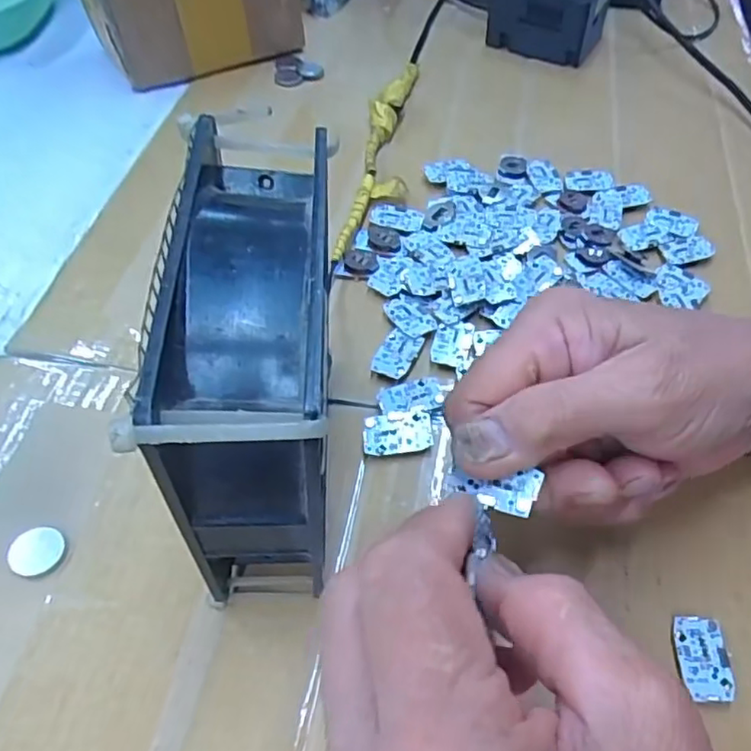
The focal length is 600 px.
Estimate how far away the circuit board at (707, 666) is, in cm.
22.3
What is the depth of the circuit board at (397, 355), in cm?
28.8
